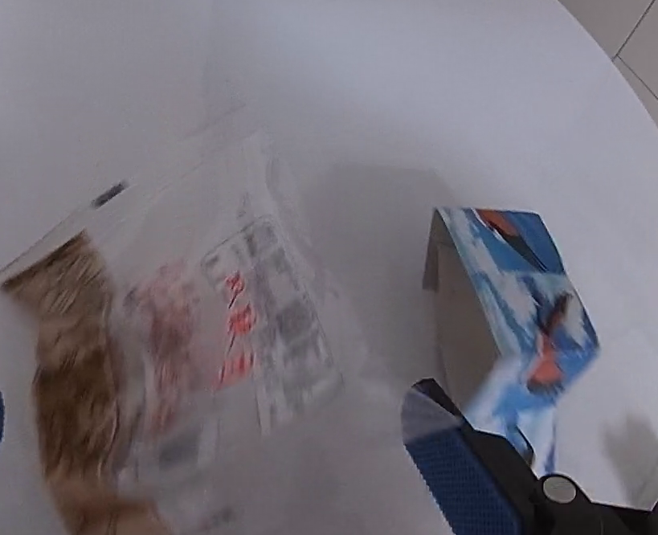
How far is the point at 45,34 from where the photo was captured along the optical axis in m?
0.200

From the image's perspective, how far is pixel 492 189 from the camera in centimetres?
23.1

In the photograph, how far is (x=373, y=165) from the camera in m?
0.214

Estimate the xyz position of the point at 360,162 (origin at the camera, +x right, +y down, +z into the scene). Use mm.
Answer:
(15, -45, 213)

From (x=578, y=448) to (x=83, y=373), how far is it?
19.4 cm

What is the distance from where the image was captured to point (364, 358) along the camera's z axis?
174mm

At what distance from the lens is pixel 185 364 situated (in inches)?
4.81

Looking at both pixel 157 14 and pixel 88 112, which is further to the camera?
pixel 157 14

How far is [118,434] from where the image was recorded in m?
0.115

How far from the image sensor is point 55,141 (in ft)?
0.574

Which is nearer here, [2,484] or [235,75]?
[2,484]

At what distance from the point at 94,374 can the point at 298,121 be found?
0.466 ft

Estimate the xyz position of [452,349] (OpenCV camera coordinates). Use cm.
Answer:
(4.4, 2.8, 16.9)

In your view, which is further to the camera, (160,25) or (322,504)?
(160,25)

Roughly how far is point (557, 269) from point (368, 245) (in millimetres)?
75

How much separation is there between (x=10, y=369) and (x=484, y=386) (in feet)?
0.498

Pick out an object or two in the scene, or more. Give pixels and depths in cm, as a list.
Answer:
- blue printed carton (517, 317): 15.1 cm

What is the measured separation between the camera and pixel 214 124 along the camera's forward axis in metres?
0.200
